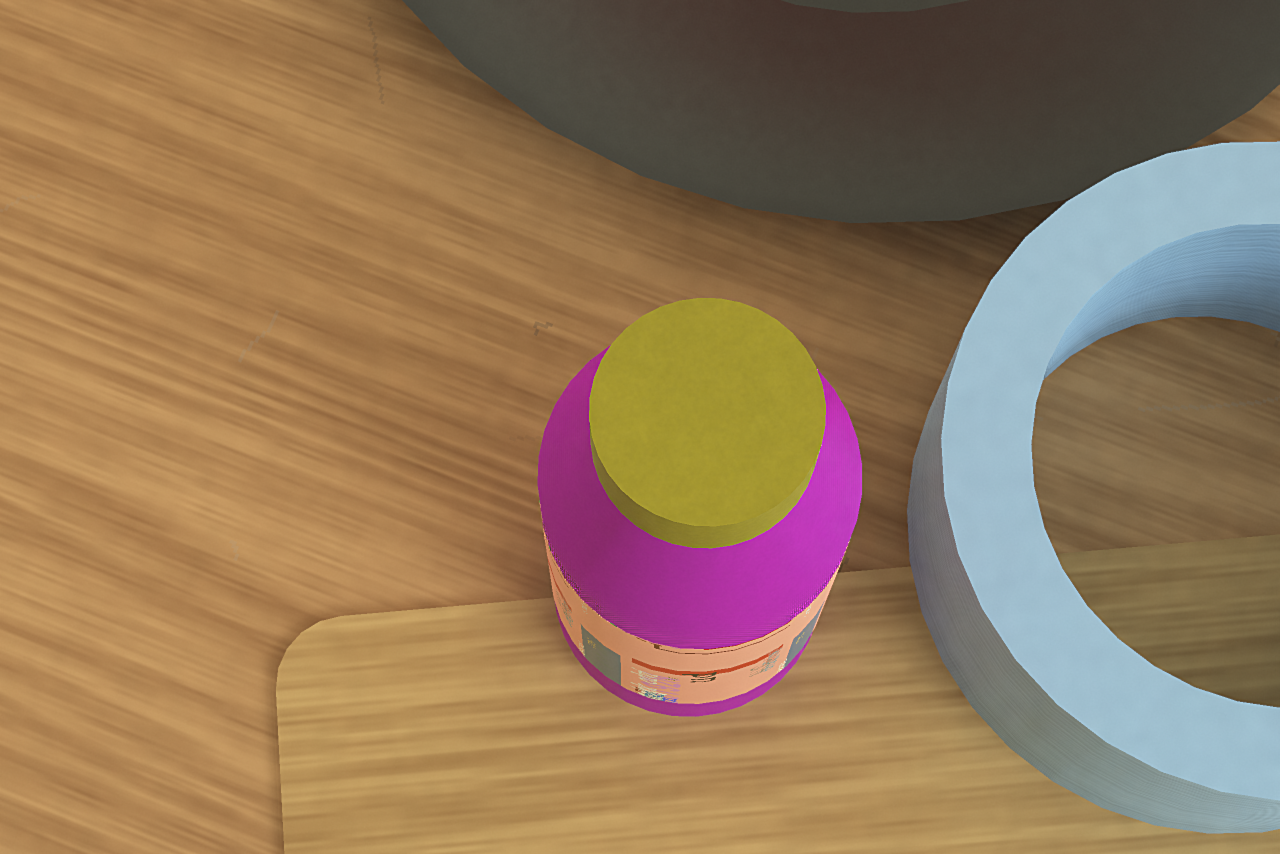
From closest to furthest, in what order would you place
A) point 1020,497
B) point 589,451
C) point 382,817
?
point 589,451, point 1020,497, point 382,817

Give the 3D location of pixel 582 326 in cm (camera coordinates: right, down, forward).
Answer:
(-1.0, -1.8, 43.4)

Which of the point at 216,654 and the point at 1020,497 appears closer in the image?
the point at 1020,497

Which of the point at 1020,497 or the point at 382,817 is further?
the point at 382,817

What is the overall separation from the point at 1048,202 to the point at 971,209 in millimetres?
13

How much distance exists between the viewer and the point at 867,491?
16.81 inches

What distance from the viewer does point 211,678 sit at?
41.8 centimetres

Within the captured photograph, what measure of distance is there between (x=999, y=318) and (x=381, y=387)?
11.2cm

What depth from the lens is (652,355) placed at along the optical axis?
316mm

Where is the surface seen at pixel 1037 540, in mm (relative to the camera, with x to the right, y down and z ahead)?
(60, 17, 374)

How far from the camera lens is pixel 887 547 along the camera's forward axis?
1.392 ft

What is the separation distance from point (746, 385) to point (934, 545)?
89 mm

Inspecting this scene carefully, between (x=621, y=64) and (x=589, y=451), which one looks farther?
(x=621, y=64)

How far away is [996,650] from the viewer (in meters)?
0.38

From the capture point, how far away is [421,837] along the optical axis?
0.41 meters

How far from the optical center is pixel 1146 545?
0.42 meters

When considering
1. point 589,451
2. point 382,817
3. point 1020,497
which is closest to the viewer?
point 589,451

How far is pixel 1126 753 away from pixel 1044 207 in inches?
4.50

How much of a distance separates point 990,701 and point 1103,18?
12.5 cm

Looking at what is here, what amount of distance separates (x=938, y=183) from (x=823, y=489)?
0.11 metres

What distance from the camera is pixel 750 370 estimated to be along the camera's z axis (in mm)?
315

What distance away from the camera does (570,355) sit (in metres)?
0.43

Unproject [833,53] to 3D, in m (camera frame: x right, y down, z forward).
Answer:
(0.034, -0.066, 0.439)
